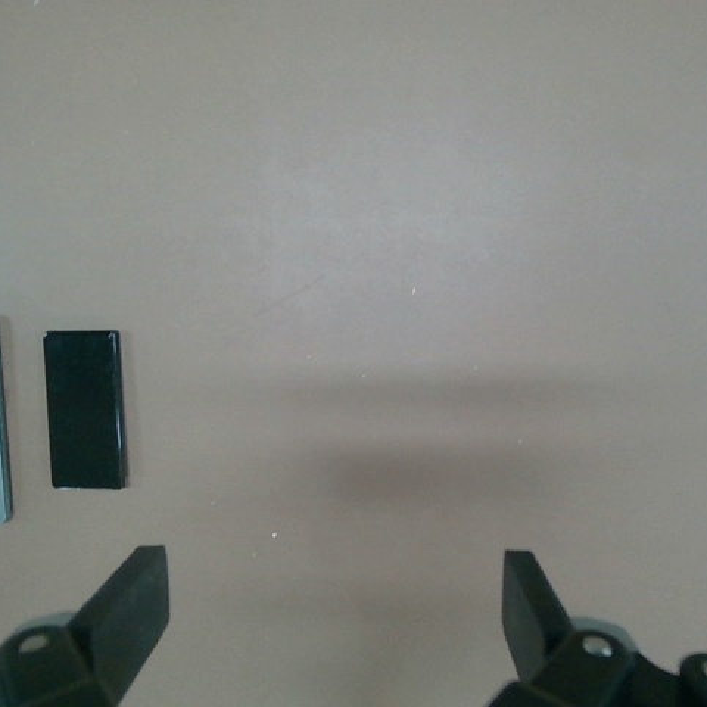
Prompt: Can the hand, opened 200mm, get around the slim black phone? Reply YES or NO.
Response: YES

